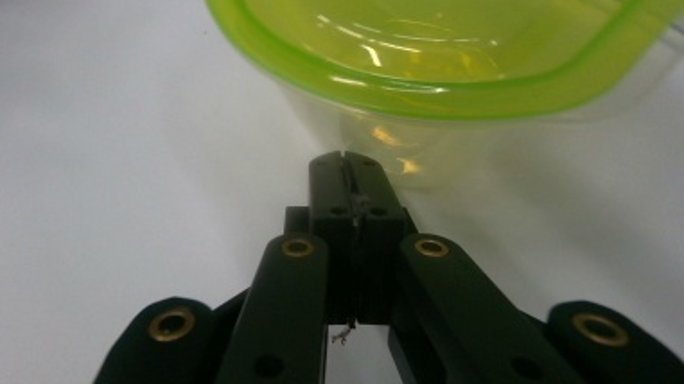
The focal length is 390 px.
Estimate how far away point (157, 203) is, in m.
0.135
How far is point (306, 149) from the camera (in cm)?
13.5
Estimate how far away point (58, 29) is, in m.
0.191
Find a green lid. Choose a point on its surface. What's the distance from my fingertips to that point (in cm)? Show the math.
Where the fingertips would meet: pixel (333, 198), depth ≈ 11.2 cm
Green lid: pixel (431, 36), depth ≈ 15.3 cm
Forward = object depth - fingertip depth = 15.3 - 11.2 = 4.1 cm
Right of the fingertips ≈ 4.2 cm
Down from the fingertips ≈ -6.1 cm
Straight-line distance = sqrt(forward^2 + right^2 + down^2) = sqrt(4.1^2 + 4.2^2 + (-6.1)^2) = 8.5 cm
